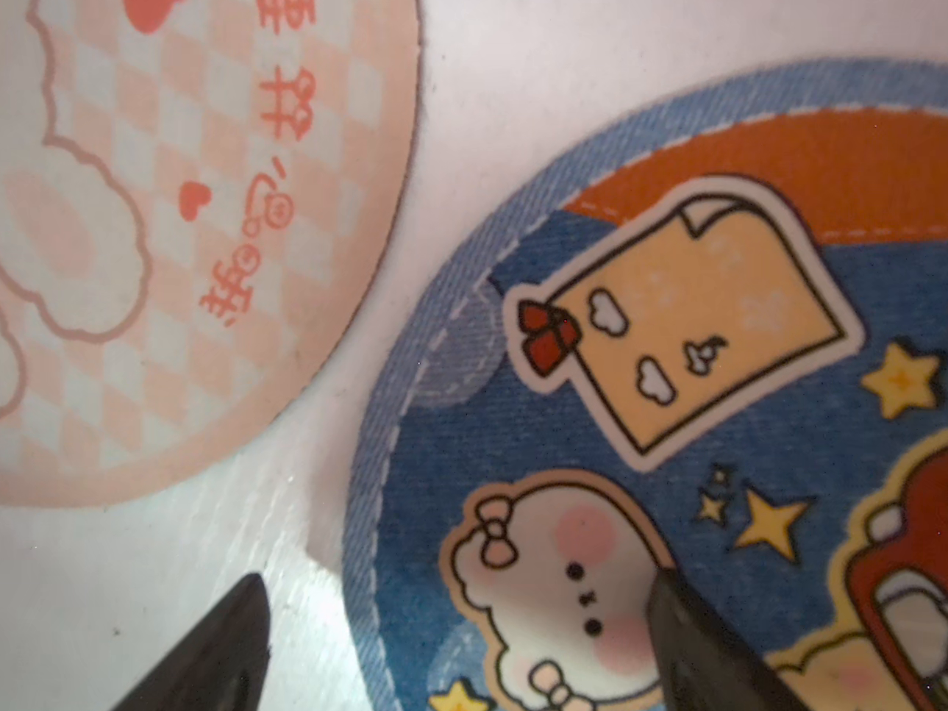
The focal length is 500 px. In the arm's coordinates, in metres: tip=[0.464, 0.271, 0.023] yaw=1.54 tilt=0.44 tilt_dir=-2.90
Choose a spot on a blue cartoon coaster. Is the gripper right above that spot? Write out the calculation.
Blue cartoon coaster: at (804, 354)
Going straight down, the gripper lands at: (473, 579)
Gap right in the image: about 0.060 m
Gap up in the image: about 0.045 m
Image right, in the arm's axes = (cos(yaw), sin(yaw)) = (cos(1.54), sin(1.54)) = (0.031, 1.000)
Image up, in the arm's axes = (-sin(yaw), cos(yaw)) = (-1.000, 0.031)
Move = gap right * image right + gap up * image up = 0.060 * (0.031, 1.000) + 0.045 * (-1.000, 0.031) = (-0.043, 0.061) m
Target = tip + move = (0.464, 0.271) + (-0.043, 0.061) = (0.421, 0.332) m
Length of the move = sqrt((-0.043)^2 + 0.061^2) = 0.075 m
Lined up (within 0.02 m)? 0.075 >= 0.02, so no
